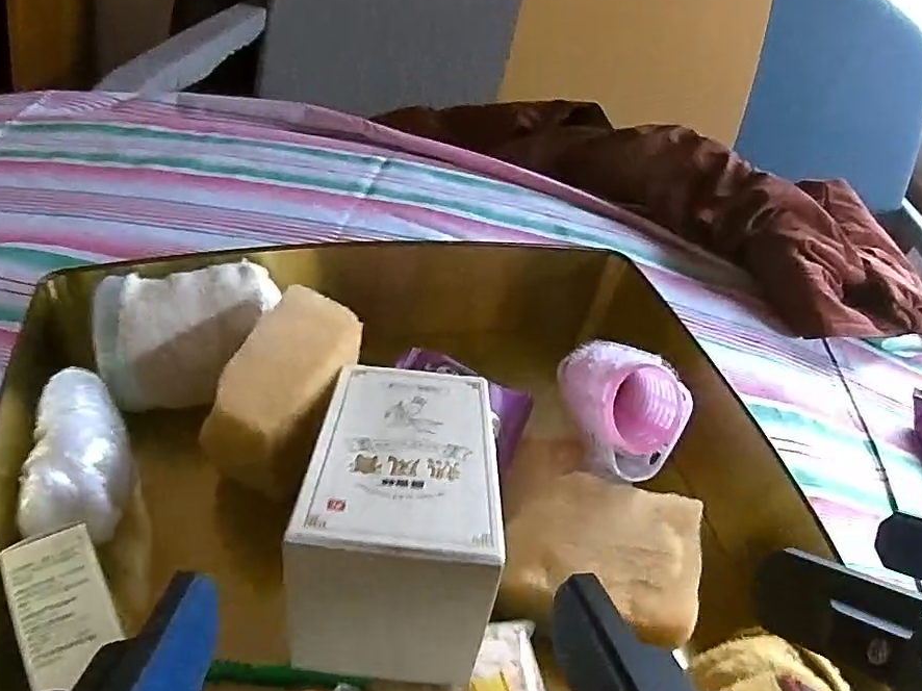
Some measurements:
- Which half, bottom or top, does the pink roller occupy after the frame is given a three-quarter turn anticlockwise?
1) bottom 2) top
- 1
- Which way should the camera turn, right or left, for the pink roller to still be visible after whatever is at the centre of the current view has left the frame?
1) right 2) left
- 1
